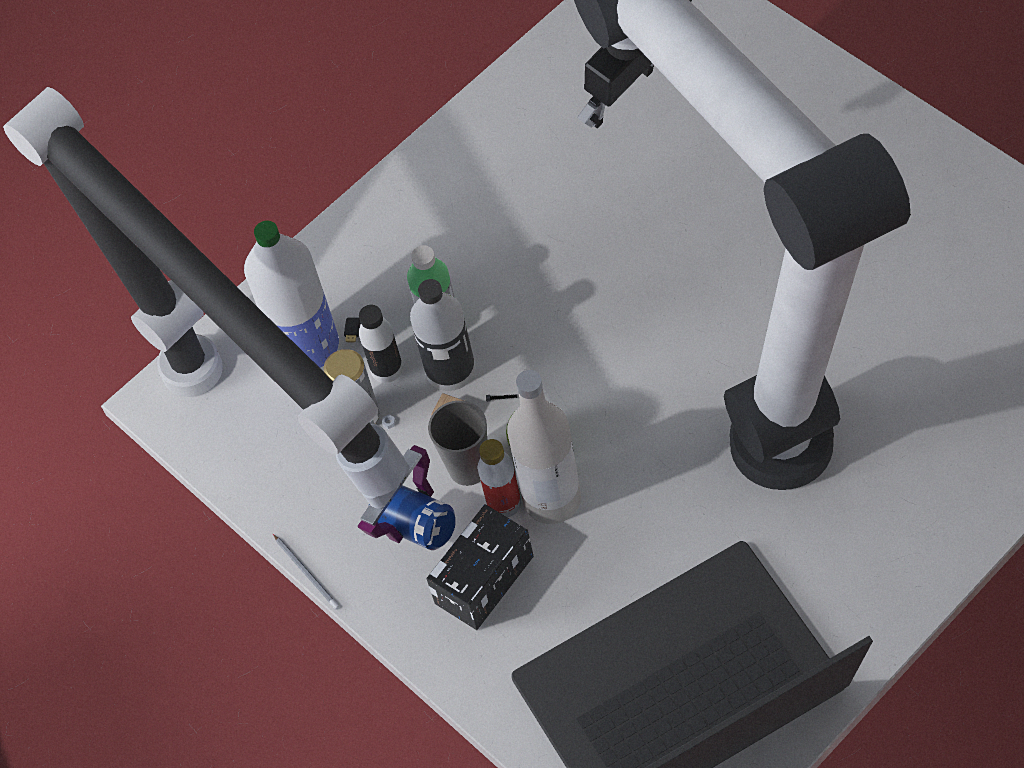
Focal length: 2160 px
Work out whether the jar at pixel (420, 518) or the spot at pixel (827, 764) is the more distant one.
The spot at pixel (827, 764) is the farther one.
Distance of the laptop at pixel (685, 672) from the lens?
Close to 8.7 feet.
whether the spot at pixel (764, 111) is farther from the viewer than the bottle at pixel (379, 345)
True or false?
false
